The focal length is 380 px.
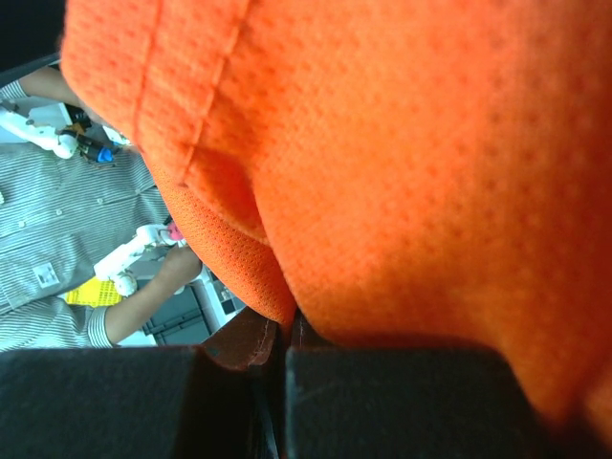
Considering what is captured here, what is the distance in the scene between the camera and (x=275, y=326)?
3.58 inches

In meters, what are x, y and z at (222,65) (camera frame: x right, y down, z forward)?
(-0.015, -0.029, 0.064)

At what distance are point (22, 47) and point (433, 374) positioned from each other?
7.66 inches

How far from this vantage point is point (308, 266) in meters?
0.073

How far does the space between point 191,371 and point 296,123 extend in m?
0.046

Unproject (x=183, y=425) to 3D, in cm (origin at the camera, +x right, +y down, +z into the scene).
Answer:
(-1.1, 1.8, 3.4)

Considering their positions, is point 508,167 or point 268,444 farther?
point 268,444

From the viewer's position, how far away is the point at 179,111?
6.9 cm

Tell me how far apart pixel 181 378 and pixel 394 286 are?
0.043 m

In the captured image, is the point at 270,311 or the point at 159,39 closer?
the point at 159,39

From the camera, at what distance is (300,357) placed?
0.034 meters

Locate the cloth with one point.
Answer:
(402, 172)

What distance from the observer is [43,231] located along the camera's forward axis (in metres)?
0.859

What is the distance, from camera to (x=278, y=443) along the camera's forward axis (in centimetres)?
7.6

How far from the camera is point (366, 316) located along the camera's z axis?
7.0cm

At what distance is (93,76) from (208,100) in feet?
0.071

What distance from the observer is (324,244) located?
0.071 metres
